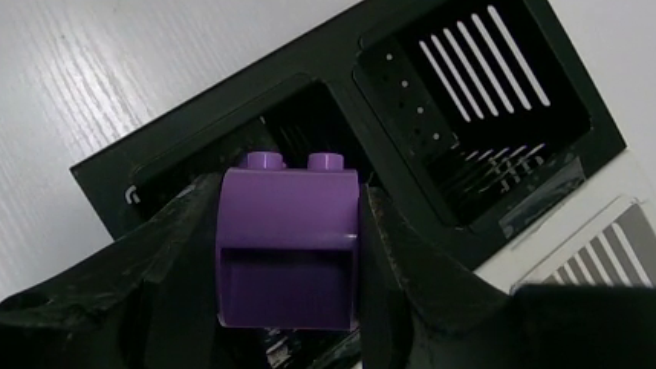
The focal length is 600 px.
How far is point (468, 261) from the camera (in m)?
0.22
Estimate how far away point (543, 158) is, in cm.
24.1
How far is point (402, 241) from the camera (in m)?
0.10
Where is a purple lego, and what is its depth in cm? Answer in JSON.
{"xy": [288, 222], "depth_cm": 13.4}
